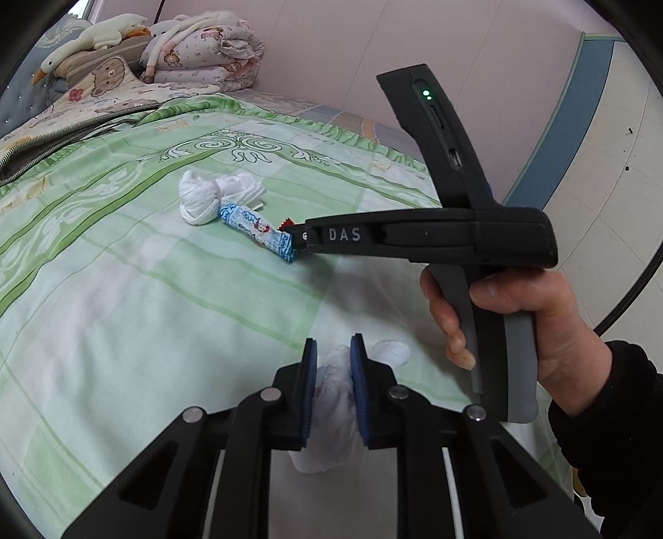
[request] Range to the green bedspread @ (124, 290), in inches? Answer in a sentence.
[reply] Measured from the camera, the green bedspread @ (124, 290) is 5.0 inches away.
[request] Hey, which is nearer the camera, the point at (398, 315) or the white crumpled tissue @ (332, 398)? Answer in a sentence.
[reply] For the point at (398, 315) versus the white crumpled tissue @ (332, 398), closer to the camera is the white crumpled tissue @ (332, 398).
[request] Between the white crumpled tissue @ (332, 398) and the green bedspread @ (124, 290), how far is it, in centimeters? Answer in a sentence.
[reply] Taking depth into account, the green bedspread @ (124, 290) and the white crumpled tissue @ (332, 398) are 14.6 centimeters apart.
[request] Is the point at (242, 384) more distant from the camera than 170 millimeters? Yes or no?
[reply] No
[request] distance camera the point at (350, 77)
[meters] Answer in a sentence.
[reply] The point at (350, 77) sits 1.140 meters from the camera.
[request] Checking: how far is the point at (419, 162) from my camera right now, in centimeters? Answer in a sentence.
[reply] The distance between the lens and the point at (419, 162) is 67.6 centimeters.
